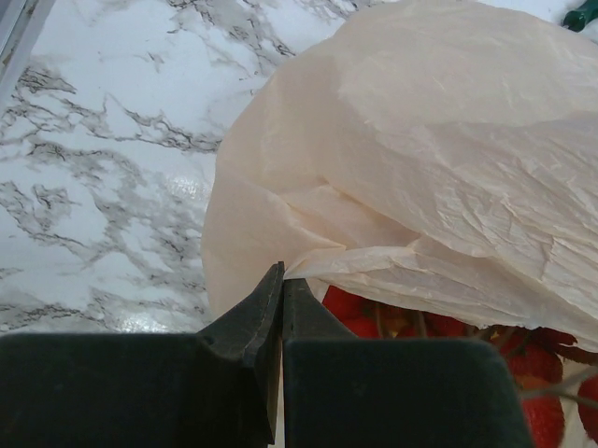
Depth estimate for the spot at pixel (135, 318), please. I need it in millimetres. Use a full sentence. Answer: The depth of the spot at pixel (135, 318) is 277 millimeters.
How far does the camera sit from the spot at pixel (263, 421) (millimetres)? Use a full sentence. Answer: The z-distance from the camera to the spot at pixel (263, 421) is 69 millimeters.
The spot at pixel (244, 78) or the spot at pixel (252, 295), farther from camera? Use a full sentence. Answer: In terms of distance to the camera, between the spot at pixel (244, 78) and the spot at pixel (252, 295) the larger belongs to the spot at pixel (244, 78).
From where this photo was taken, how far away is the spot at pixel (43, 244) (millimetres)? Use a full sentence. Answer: In this image, the depth of the spot at pixel (43, 244) is roughly 271 millimeters.
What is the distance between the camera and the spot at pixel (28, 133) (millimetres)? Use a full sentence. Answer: From the lens, the spot at pixel (28, 133) is about 274 millimeters away.
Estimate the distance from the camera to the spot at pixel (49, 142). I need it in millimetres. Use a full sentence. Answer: From the viewpoint of this photo, the spot at pixel (49, 142) is 276 millimeters away.
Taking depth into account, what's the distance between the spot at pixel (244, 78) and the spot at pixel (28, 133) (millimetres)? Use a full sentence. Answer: The estimated distance from the spot at pixel (28, 133) to the spot at pixel (244, 78) is 170 millimeters.
